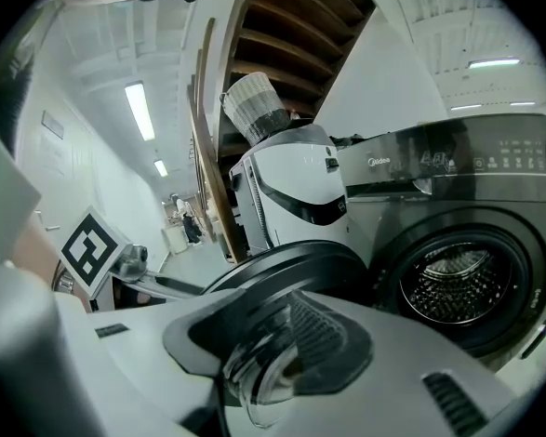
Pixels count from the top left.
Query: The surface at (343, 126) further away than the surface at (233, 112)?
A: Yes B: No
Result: A
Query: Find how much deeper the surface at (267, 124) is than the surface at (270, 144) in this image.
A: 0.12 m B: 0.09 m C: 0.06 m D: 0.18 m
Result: A
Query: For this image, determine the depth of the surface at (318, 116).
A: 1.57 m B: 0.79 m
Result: A
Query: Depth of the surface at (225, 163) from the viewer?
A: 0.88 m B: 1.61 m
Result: B
